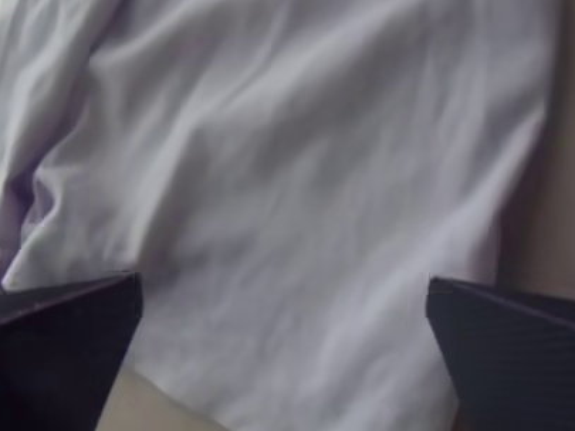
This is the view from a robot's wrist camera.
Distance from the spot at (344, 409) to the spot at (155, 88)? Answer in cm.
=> 17.0 centimetres
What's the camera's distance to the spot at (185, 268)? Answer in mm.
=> 207 millimetres
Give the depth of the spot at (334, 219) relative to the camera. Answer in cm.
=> 18.3 centimetres
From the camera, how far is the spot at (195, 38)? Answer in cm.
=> 22.5 centimetres
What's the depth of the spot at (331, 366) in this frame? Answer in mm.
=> 175 millimetres
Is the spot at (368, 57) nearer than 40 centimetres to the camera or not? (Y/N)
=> Y
